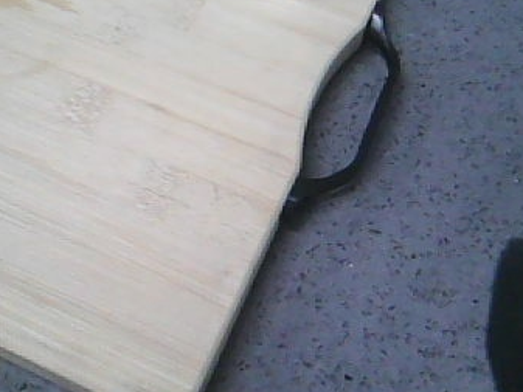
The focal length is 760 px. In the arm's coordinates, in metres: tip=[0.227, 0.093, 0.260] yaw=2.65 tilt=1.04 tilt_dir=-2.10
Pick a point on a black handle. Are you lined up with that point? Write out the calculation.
Black handle: pixel (309, 188)
Where the gripper would land, going straight down: below the picture
Offset right in the picture ≈ 0.029 m
Offset up in the picture ≈ 0.097 m
Picture right, in the arm's axes = (cos(yaw), sin(yaw)) = (cos(2.65), sin(2.65)) = (-0.882, 0.472)
Picture up, in the arm's axes = (-sin(yaw), cos(yaw)) = (-0.472, -0.882)
Move = offset right * picture right + offset up * picture up = 0.029 * (-0.882, 0.472) + 0.097 * (-0.472, -0.882) = (-0.071, -0.072) m
New position = tip + move = (0.227, 0.093) + (-0.071, -0.072) = (0.156, 0.021) m
Length of the move = sqrt((-0.071)^2 + (-0.072)^2) = 0.101 m
Lined up (within 0.02 m)? 0.101 >= 0.02, so no
